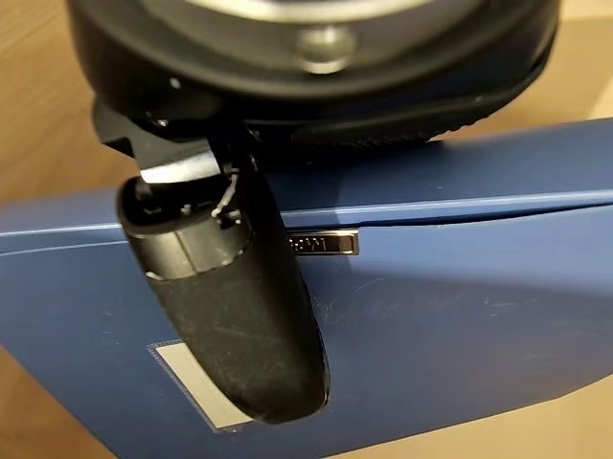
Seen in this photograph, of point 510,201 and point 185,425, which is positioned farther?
point 185,425

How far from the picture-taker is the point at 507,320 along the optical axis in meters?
0.12

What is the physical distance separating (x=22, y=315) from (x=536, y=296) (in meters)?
0.19

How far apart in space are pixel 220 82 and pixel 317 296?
0.250ft

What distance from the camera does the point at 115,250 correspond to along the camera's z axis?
3.67 inches

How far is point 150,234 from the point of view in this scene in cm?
5.5

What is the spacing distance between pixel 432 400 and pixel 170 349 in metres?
0.14

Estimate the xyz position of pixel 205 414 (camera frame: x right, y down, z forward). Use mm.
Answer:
(-49, 89, 148)

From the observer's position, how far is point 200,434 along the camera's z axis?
16.0 centimetres

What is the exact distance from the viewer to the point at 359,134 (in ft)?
0.21

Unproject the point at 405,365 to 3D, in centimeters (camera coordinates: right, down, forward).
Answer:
(4.8, 5.9, 13.7)

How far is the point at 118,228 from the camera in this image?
8.9 centimetres

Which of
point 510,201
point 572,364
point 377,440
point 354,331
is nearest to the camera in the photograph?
point 510,201

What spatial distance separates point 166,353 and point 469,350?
0.13 m

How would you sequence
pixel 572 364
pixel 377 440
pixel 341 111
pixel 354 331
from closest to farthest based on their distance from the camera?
pixel 341 111, pixel 354 331, pixel 572 364, pixel 377 440

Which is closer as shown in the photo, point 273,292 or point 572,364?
point 273,292

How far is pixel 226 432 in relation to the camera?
0.16 metres

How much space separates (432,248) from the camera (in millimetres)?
91

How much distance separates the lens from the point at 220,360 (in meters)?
0.07

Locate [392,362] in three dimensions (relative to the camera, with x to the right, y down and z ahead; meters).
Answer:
(0.041, 0.057, 0.134)

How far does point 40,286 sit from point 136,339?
37 mm

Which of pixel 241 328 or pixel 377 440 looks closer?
pixel 241 328

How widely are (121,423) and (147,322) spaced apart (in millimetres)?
83
